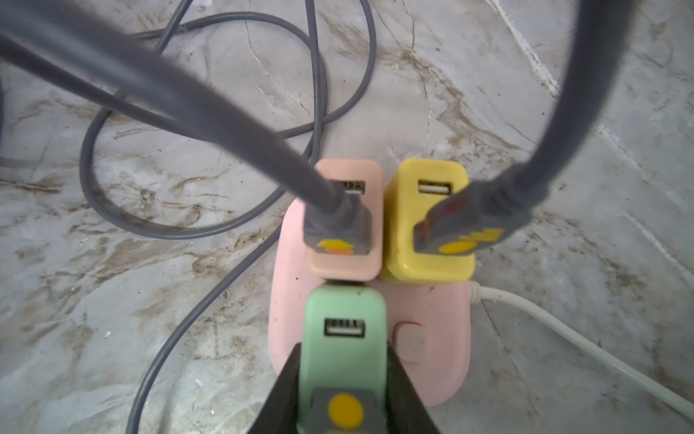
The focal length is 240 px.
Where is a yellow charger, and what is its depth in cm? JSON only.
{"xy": [428, 168], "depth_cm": 8.2}
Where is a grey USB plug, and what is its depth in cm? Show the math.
Location: (345, 411)
Opposite edges: (309, 410), (381, 410)
Size in pixels = 381 - 309 = 72 px
Real size ≈ 1.9 cm
Distance from the camera = focal length · real size / size in pixels = 240 · 1.9 / 72 = 6.3 cm
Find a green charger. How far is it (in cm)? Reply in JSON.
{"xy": [345, 303], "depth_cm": 7.3}
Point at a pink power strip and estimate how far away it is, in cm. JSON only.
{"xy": [431, 319], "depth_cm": 10.4}
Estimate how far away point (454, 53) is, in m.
0.19
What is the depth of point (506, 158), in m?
0.17
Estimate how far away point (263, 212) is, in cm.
16.0
